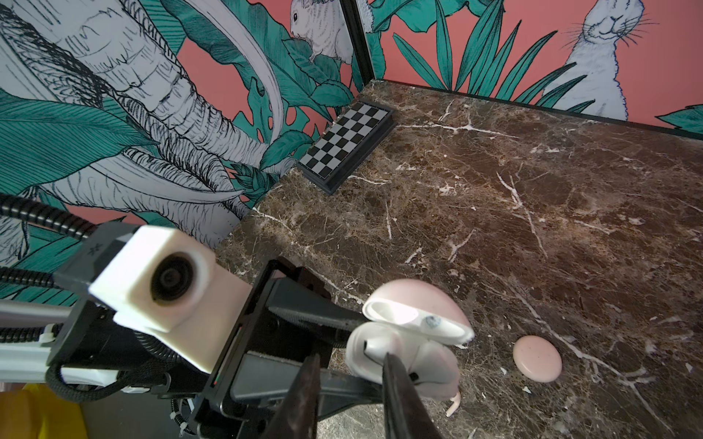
Operator: In a depth map from this camera where larger values mean farther, would the earbud at (376, 344) have a larger value than the pink round puck?
Robot: no
Operator: If both were identical tools, which would look larger to this wrist camera, the earbud at (376, 344) or the pink round puck?
Robot: the earbud
Operator: If you rotated the image a full 360 degrees, which side of the earbud at (376, 344) would the pink round puck be on, right or left?
Robot: right
Operator: Splitting the picture with one vertical line so the pink round puck and the earbud at (376, 344) land on different sides, which side gets the pink round puck: left or right?
Robot: right
